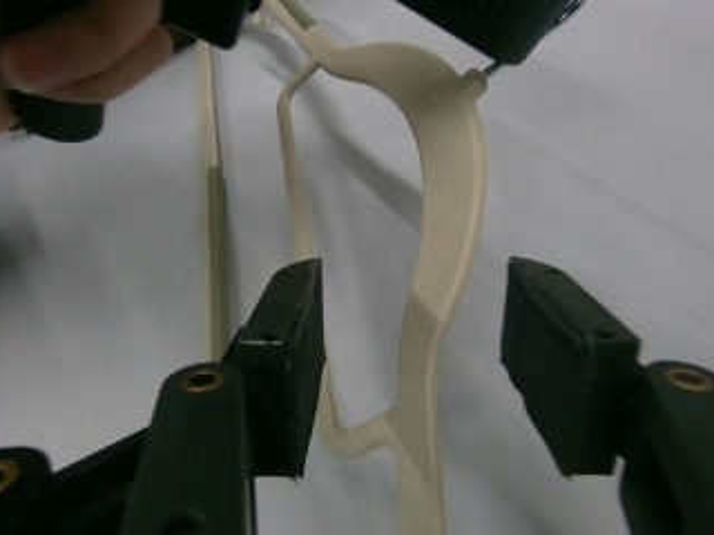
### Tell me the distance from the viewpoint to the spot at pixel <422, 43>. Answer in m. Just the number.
0.254

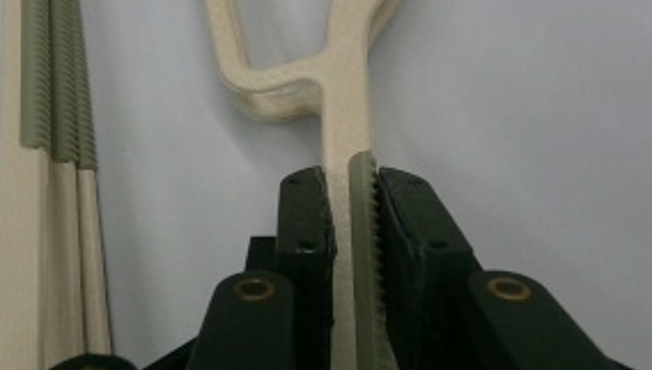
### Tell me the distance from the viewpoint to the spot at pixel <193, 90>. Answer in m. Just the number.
0.145

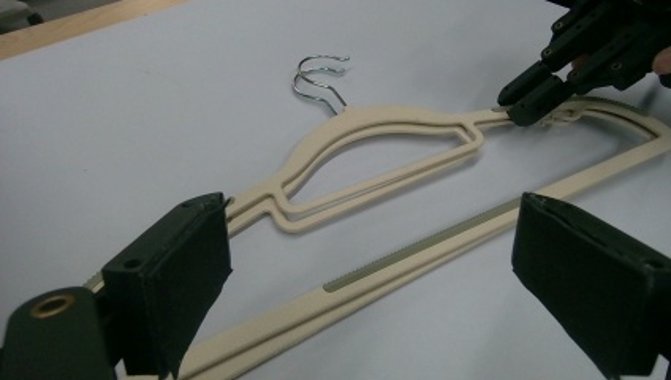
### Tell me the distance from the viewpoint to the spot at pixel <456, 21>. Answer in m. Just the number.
0.389

